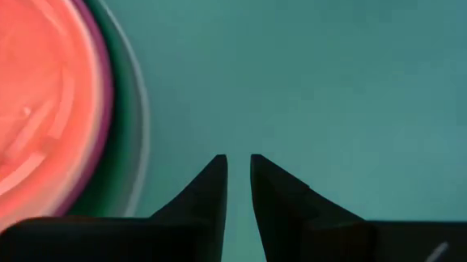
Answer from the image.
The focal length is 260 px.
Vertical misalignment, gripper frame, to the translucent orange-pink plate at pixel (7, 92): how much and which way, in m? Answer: up by 0.018m
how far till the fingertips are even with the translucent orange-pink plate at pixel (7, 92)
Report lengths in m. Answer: about 0.051m
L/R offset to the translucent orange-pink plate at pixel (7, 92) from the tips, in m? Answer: left by 0.130m
